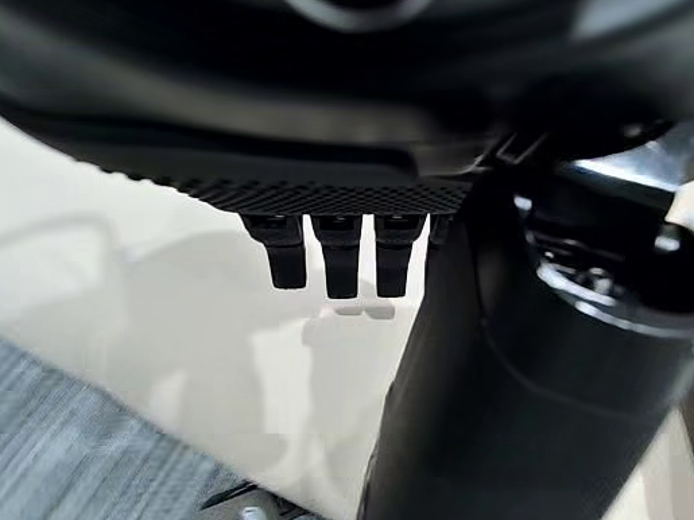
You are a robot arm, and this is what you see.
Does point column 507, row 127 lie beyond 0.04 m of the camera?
Yes.
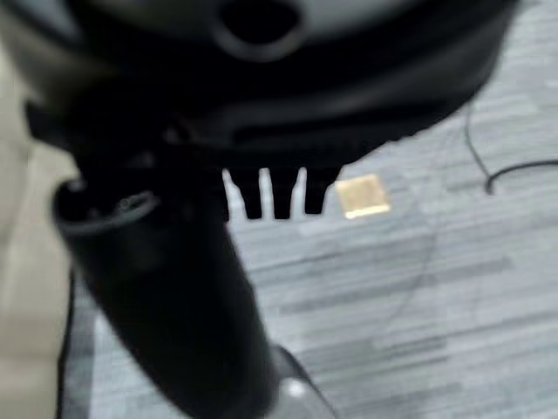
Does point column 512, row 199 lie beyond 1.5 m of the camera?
No.
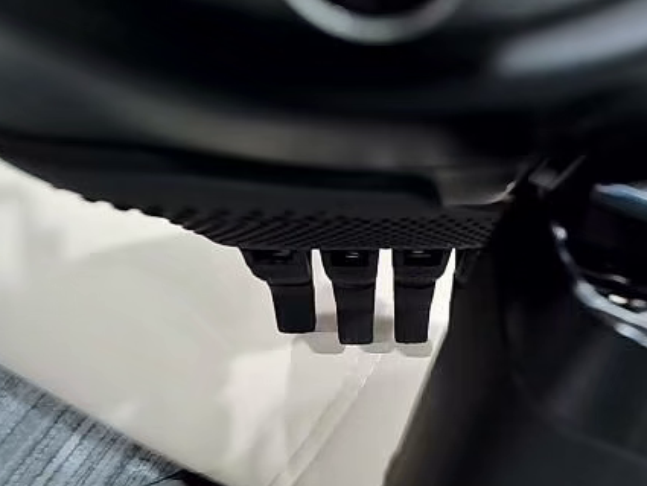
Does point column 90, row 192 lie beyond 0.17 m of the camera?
No.
